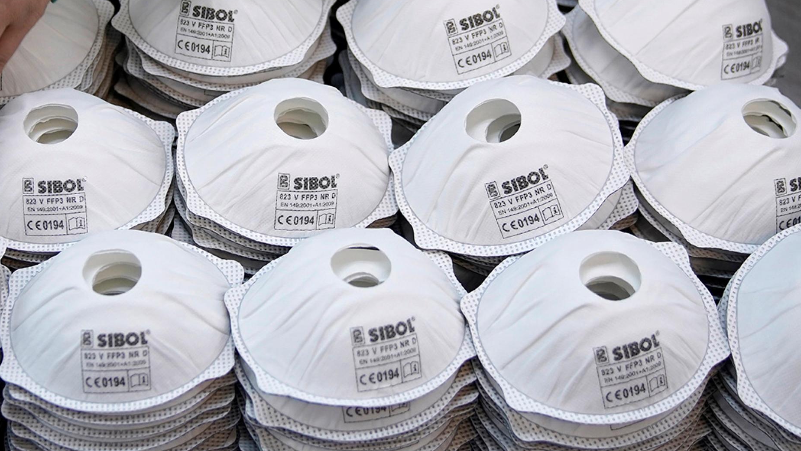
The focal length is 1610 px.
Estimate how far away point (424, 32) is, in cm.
101.0
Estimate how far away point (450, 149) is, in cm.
94.1
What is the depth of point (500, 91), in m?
0.955
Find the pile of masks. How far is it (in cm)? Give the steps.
Location: (512, 171)
Edge pixels: (397, 198), (622, 144)
Span in pixels = sqrt((622 - 397)^2 + (198 - 144)^2) = 231 px
Actual span ≈ 13.5 cm
Distance = focal length * actual span / span in pixels = 1610 * 13.5 / 231 = 94.1 cm
